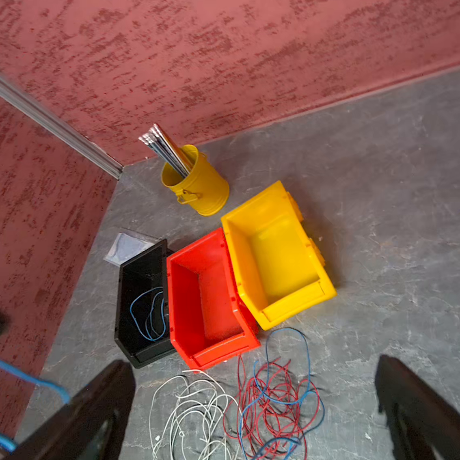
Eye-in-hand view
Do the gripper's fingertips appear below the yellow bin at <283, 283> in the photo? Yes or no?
Yes.
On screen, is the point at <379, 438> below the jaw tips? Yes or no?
Yes.
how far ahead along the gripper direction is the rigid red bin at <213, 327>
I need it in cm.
28.5 cm forward.
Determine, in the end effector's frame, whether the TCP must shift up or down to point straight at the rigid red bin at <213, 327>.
Move the gripper down.
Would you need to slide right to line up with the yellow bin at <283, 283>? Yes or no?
Yes.
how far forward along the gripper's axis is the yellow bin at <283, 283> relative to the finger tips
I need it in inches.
Something like 11.7 in.
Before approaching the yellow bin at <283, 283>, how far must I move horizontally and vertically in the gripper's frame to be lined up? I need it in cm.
The gripper should go 5.2 cm right and 20.0 cm down.
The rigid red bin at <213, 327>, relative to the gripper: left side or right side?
I'm going with left.
